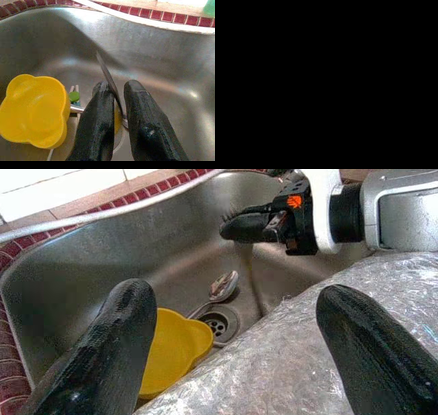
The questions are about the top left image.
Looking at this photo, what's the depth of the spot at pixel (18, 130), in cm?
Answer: 20.4 cm
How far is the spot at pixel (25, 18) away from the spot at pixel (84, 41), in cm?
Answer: 11.6 cm
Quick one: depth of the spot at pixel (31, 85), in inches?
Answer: 9.4 in
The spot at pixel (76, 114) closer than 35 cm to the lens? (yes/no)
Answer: yes
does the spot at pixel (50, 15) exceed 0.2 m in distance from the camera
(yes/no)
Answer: yes
